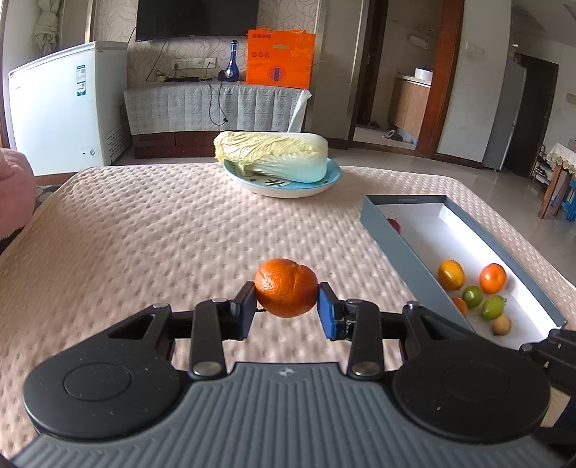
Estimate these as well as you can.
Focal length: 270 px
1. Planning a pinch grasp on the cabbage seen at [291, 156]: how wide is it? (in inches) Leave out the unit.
2.9
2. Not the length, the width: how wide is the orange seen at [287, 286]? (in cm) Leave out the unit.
3.3
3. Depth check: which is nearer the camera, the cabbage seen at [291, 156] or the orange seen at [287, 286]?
orange
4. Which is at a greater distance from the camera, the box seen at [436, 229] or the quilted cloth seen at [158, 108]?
quilted cloth
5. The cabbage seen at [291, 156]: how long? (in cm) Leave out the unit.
19.2
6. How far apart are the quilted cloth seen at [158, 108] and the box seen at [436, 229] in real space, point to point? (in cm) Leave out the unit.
173.5
